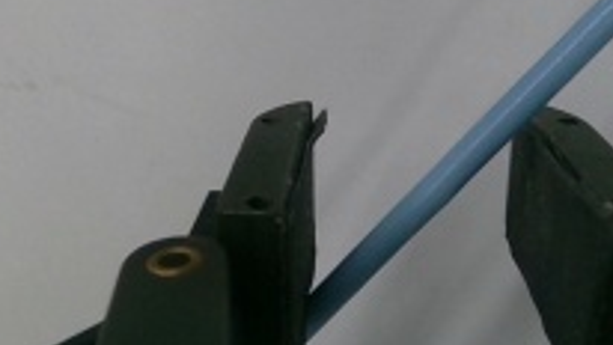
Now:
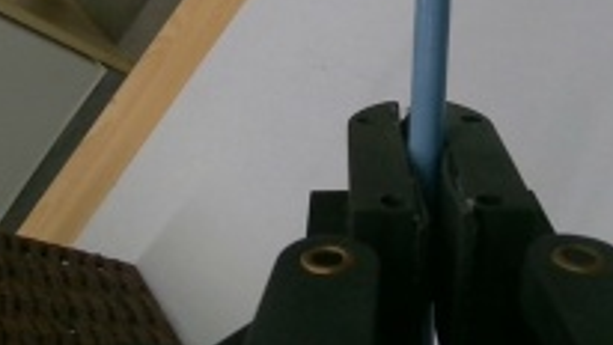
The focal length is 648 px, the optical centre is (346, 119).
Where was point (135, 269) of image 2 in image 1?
out of view
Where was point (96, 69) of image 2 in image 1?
out of view
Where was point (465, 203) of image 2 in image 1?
on the gripper
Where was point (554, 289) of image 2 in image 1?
on the gripper
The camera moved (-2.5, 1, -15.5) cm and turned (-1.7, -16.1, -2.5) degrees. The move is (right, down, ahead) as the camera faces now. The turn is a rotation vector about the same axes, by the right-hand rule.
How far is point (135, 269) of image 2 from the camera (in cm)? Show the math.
Same point in image 1: out of view, so can't triangulate
Depth ≈ 39.5 cm
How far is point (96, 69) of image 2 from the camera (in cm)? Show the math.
Same point in image 1: out of view, so can't triangulate
Depth ≈ 146.3 cm
